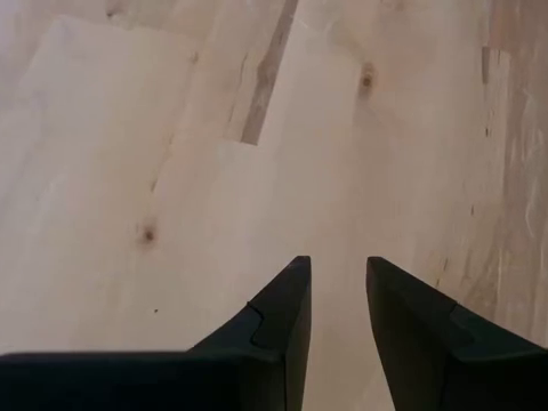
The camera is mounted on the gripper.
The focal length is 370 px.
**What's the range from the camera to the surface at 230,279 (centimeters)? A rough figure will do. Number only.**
18

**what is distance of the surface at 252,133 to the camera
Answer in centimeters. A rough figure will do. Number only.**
20

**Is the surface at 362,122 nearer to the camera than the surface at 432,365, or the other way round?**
surface at 432,365

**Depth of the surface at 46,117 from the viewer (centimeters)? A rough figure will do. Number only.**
20

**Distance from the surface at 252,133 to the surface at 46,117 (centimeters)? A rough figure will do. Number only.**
11

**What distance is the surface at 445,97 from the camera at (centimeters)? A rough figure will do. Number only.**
21

